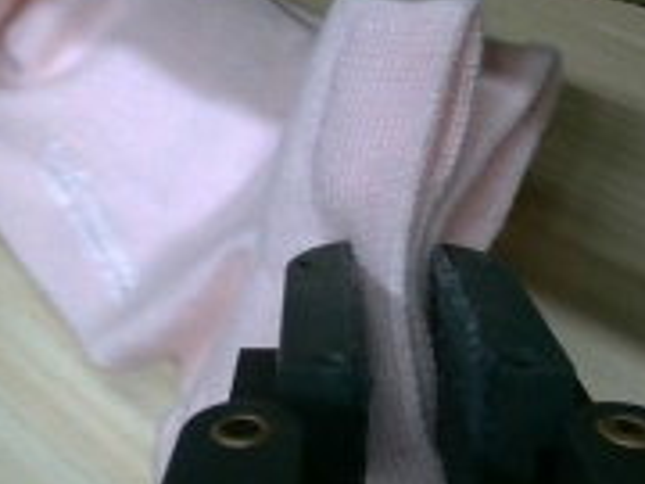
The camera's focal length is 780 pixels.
Compute the depth of pixel (378,155) in camera coordinates. In centimetres, please. Just the number.
10.3
Compute the depth of pixel (517,371) in camera coordinates. In centimetres, please. Just the number.
7.4
Compute the depth of pixel (521,432) in camera coordinates. In centimetres, please. Just the number.
7.5
Compute the depth of pixel (628,467) in camera coordinates. In centimetres, please. Just the number.
6.6
Compute the depth of pixel (94,310) in camera coordinates. In centimetres, please. Just the number.
16.3
Compute the depth of pixel (94,449) in camera coordinates. In centimetres, please. Just the number.
16.8
